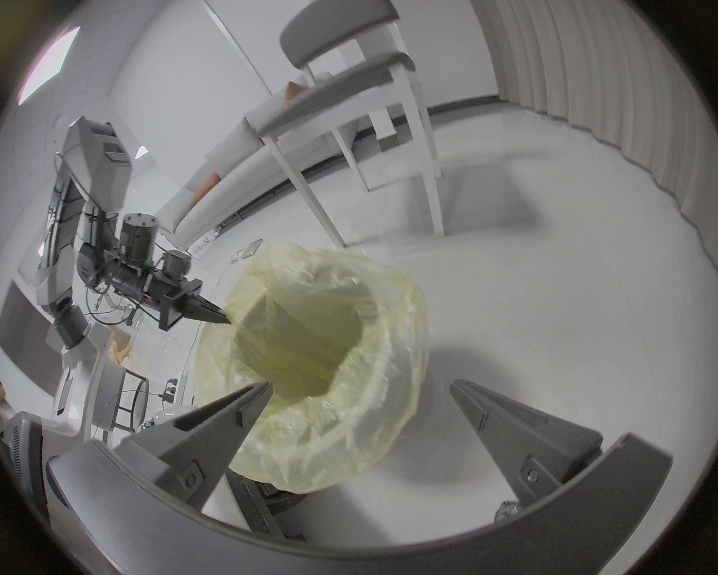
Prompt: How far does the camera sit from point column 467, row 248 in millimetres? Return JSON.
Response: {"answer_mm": 447}

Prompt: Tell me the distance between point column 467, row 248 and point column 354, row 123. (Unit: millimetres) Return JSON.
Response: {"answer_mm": 1552}

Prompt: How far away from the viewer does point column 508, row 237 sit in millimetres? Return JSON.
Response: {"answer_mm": 406}

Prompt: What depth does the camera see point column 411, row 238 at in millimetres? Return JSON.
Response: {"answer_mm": 554}

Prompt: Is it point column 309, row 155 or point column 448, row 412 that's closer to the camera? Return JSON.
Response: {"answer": "point column 448, row 412"}

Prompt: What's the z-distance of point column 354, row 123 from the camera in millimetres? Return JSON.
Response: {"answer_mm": 1306}

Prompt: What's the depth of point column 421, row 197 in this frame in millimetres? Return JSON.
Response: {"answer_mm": 657}

